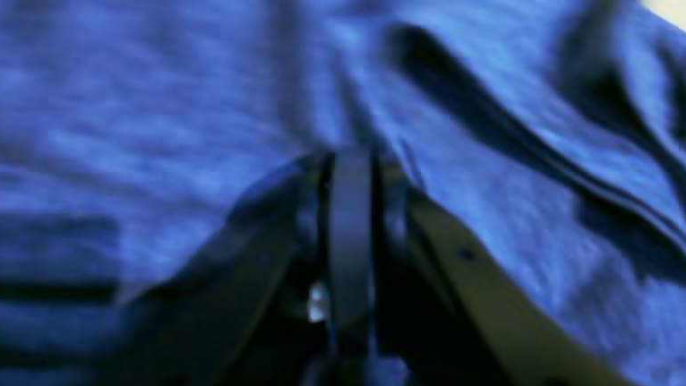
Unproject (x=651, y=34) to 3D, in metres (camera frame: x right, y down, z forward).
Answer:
(0.098, -0.051, 0.149)

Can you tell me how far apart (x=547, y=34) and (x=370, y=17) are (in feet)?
0.179

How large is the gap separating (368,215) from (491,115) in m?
0.059

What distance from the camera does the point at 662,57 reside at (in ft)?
0.485

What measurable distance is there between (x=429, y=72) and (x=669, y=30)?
89mm

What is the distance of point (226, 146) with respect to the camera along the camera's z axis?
4.71 inches

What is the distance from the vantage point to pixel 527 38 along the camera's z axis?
138 mm

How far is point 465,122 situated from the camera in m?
0.132

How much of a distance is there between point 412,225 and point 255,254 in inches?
1.10

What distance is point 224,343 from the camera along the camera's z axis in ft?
0.210

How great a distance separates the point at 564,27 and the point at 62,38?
0.129 m

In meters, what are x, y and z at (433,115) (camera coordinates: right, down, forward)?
(0.025, -0.021, 0.131)

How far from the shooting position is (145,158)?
0.379ft

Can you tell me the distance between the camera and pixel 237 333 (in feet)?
0.216

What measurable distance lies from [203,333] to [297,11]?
3.26 inches

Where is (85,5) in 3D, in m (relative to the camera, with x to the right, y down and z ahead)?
(-0.055, -0.040, 0.112)

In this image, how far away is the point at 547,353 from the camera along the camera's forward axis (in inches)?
2.29

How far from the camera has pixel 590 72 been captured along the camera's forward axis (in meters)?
0.138
